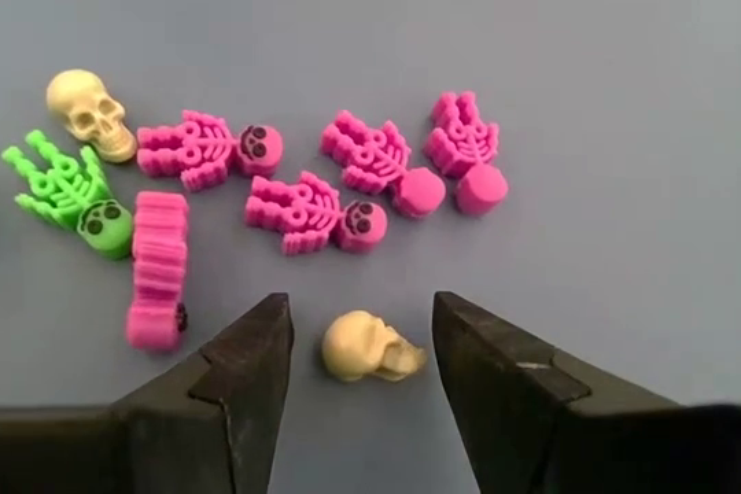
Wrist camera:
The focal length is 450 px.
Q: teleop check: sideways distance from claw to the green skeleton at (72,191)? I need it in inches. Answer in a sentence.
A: To be in line with the green skeleton at (72,191), the fingertips should slide 2.5 in left.
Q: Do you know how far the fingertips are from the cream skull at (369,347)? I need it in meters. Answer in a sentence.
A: The gap between the jaw tips and the cream skull at (369,347) is about 0.013 m.
